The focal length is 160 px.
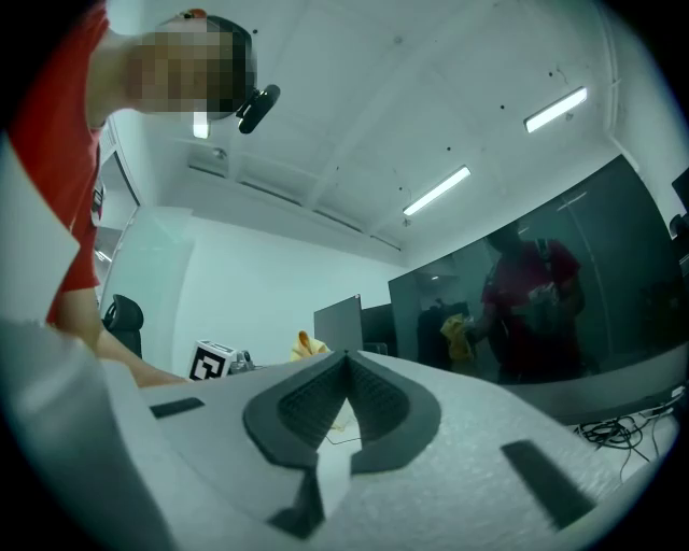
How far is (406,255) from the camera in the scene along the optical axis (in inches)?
166.99

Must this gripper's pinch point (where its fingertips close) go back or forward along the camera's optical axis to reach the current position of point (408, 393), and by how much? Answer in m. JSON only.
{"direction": "back", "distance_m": 0.041}

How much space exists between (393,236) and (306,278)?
8.787 feet

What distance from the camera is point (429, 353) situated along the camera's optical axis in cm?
34.5

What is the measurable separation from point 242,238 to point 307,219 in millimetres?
1329

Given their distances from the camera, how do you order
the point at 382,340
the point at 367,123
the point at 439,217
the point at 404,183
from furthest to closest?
the point at 439,217
the point at 404,183
the point at 367,123
the point at 382,340

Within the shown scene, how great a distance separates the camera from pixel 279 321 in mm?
2074

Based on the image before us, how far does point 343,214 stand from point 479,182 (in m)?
2.874

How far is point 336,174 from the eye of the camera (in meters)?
2.617

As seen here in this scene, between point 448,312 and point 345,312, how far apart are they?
18.70 inches

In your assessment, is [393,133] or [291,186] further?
[291,186]

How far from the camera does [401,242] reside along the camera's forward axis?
4387 mm

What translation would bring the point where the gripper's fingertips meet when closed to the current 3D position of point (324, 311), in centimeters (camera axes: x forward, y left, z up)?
(85.7, 12.6, -20.0)

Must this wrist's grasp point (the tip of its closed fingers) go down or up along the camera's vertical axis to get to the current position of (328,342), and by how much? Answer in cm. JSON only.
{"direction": "down", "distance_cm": 34.9}

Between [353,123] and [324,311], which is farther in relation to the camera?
[353,123]

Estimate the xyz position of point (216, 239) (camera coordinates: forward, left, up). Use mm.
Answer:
(2005, 1914, 453)

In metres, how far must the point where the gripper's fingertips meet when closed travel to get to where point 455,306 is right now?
0.316

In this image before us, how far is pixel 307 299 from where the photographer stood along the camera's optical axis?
7.911 feet

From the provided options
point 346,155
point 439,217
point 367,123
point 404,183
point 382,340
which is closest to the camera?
point 382,340

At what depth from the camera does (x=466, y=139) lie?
173.7cm

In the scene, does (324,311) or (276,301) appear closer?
(324,311)

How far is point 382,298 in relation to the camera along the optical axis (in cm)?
326.1

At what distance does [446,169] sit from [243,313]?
388.3cm

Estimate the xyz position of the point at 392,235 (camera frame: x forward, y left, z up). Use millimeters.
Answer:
(4100, -1200, 915)

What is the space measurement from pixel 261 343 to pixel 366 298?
6.374ft

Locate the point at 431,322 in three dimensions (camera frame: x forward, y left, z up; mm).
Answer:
(356, -205, -127)

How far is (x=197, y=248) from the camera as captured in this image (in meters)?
1.802
